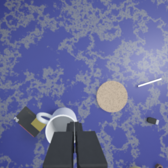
offset from gripper axis to the driver bit (m; positive means left and up) = [-0.240, +0.050]
hand lateral shift for the coaster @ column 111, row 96 (m; use signs: + is left) = -0.119
Up/down to aim the jaws at the nut (camera frame) = down
